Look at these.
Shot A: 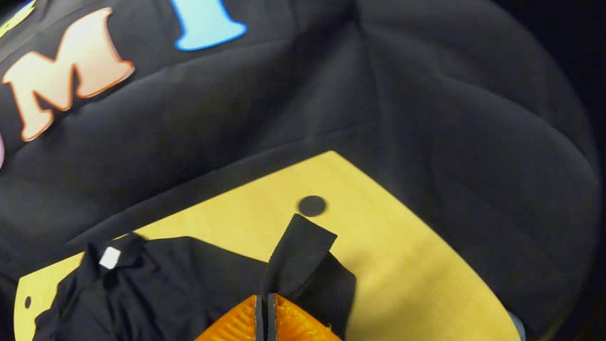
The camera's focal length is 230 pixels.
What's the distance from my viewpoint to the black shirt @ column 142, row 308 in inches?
8.7 inches, roughly.
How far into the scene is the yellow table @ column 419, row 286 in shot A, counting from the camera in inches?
Roughly 9.5 inches.
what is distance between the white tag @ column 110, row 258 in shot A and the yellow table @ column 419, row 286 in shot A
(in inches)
My estimate is 21.2 inches.
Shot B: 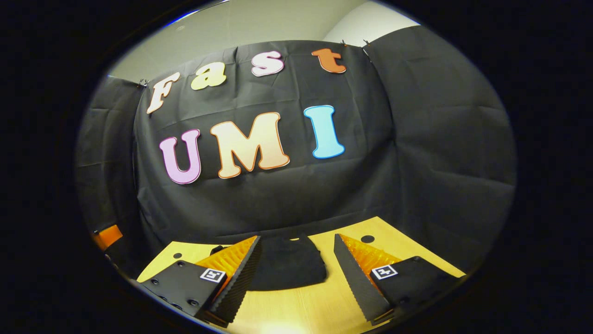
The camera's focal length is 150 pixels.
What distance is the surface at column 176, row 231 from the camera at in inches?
It's 27.3 inches away.
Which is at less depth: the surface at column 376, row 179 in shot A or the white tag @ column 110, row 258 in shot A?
The white tag @ column 110, row 258 in shot A is nearer the lens.
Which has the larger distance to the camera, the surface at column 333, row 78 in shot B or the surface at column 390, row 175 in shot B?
The surface at column 390, row 175 in shot B is further away.
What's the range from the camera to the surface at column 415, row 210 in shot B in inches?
That's 28.3 inches.
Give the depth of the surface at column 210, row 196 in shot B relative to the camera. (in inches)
Close to 27.7 inches.
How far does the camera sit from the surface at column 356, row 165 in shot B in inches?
It's roughly 29.8 inches from the lens.
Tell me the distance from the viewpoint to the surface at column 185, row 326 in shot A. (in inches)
Close to 8.1 inches.
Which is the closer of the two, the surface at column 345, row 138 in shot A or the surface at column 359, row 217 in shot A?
Should be the surface at column 359, row 217 in shot A.
